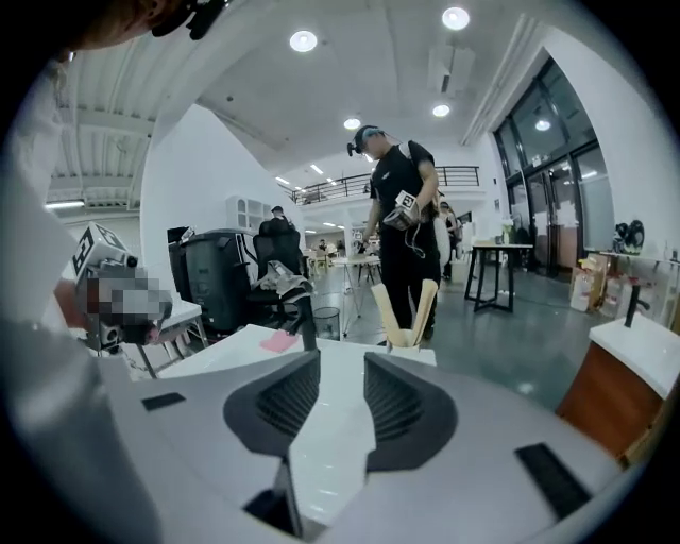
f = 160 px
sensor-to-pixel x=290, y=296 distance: 1.29 meters
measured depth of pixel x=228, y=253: 1.28 meters
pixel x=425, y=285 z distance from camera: 0.29 meters
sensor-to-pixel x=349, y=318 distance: 1.73 meters
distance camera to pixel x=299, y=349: 0.46 meters
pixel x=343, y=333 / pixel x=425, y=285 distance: 1.26 meters
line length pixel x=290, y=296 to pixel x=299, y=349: 0.88 meters
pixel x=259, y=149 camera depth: 5.41 meters
